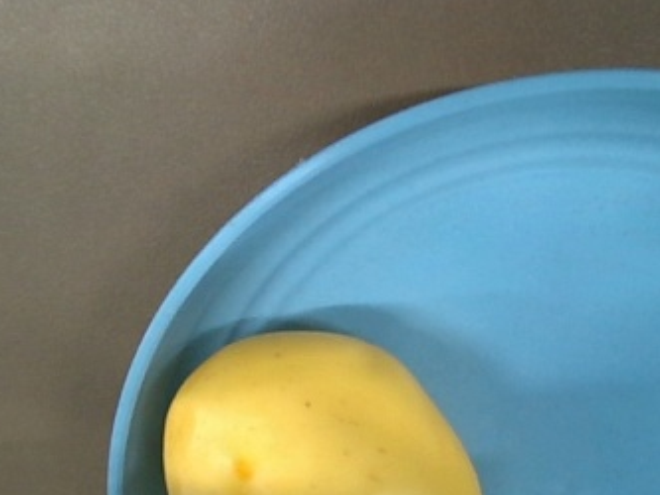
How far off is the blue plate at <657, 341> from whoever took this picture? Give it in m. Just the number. 0.157
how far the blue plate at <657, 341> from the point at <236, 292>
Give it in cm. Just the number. 8.9
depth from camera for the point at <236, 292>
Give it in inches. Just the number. 6.1
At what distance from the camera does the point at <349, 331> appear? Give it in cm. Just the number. 16.4
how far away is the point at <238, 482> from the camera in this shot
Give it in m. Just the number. 0.132
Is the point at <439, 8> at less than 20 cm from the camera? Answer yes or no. yes
